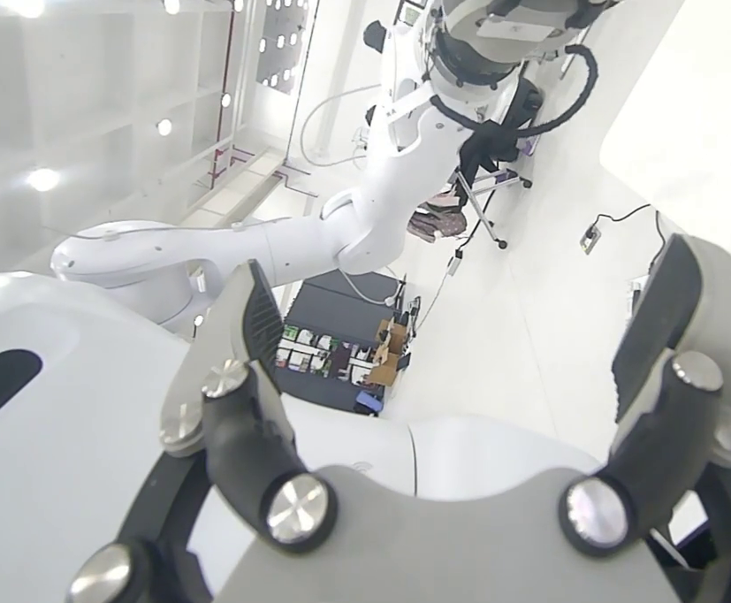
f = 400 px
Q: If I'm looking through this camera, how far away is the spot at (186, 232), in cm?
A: 51.3 centimetres
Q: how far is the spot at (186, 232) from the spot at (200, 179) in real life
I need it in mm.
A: 7295 millimetres
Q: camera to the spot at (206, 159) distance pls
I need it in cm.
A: 706.2 centimetres
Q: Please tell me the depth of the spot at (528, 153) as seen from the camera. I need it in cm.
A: 254.7 centimetres
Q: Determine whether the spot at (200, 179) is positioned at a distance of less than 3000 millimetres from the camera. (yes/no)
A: no
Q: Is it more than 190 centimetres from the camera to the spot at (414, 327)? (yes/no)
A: yes
